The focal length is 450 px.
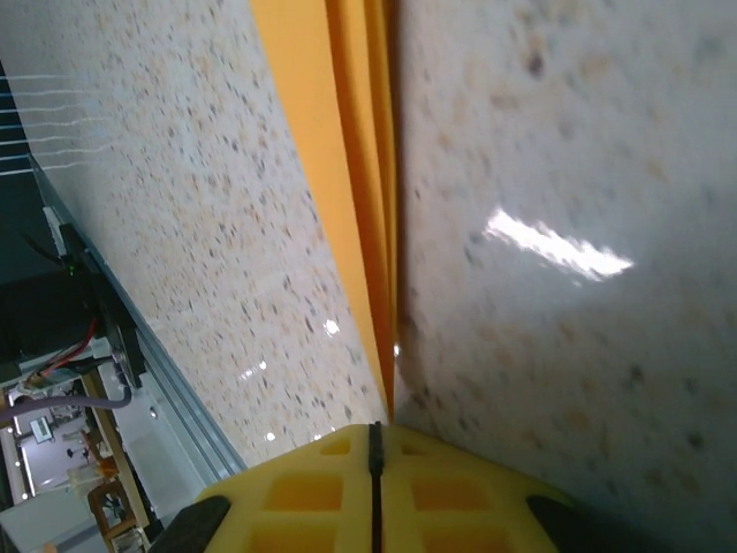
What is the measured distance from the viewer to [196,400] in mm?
234

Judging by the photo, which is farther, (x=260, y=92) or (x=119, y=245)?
(x=119, y=245)

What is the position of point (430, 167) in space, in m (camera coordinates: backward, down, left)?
(-0.065, -0.016, -0.009)

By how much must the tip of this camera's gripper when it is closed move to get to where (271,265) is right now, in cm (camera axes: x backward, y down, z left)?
(-2.2, -3.9, 2.7)

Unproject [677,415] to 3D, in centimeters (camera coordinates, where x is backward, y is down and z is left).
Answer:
(-4.8, 1.4, -3.3)

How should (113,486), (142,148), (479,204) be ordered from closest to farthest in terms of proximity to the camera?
(479,204) → (142,148) → (113,486)

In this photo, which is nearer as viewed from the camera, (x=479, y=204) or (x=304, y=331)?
(x=479, y=204)

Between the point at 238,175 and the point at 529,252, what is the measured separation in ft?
0.266

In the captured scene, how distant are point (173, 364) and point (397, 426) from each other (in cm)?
20.6

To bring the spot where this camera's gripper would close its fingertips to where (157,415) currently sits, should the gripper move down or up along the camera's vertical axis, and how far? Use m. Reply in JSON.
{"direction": "down", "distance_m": 0.073}

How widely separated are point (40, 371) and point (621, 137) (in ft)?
1.400

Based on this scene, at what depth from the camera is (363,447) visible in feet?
0.257

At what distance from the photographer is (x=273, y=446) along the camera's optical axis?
0.523 feet

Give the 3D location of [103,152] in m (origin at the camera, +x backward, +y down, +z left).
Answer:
(-0.227, -0.065, 0.136)

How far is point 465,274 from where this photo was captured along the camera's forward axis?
0.065 m

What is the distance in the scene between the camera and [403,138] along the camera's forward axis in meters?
0.067

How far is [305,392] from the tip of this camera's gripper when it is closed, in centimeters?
3.5

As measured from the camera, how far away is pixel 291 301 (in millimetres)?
112

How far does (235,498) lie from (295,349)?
58 millimetres

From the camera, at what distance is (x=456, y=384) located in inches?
2.92

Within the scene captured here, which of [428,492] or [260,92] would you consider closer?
[428,492]

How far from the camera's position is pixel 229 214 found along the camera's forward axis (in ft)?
0.412

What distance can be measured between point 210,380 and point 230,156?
0.395ft

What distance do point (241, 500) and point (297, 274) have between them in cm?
5.4

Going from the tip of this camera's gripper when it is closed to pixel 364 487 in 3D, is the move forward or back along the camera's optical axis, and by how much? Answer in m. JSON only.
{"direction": "back", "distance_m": 0.028}

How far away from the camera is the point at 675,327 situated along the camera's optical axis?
46 mm

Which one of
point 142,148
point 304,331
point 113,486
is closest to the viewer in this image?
point 304,331
